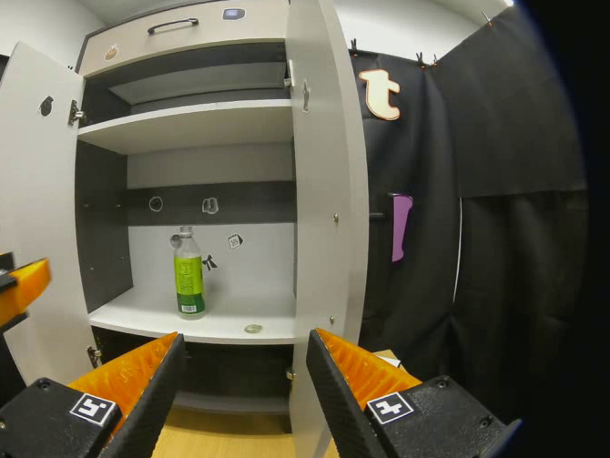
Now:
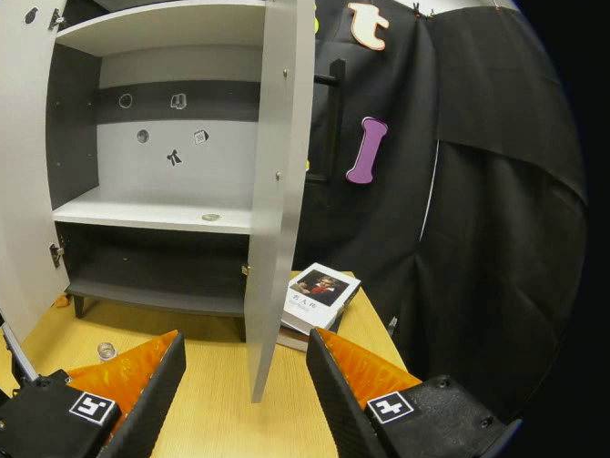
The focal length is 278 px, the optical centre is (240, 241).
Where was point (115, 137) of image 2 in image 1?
[147, 240]
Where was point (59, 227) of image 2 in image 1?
[96, 332]
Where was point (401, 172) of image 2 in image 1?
[429, 239]
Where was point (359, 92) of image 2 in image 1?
[382, 171]
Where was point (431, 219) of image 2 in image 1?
[461, 280]
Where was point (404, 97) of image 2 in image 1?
[424, 163]
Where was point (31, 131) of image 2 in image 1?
[58, 233]
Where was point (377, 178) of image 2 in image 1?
[408, 252]
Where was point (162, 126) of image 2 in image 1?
[195, 230]
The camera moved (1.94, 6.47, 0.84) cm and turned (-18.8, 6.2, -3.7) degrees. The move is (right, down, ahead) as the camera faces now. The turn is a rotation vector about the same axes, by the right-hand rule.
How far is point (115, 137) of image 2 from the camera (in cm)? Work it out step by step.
Same point in image 1: (147, 240)
Lens distortion: too large to triangulate
Depth ≈ 62.1 cm
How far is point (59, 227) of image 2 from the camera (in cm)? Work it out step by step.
Same point in image 1: (96, 332)
Lens distortion: too large to triangulate
Depth ≈ 51.6 cm
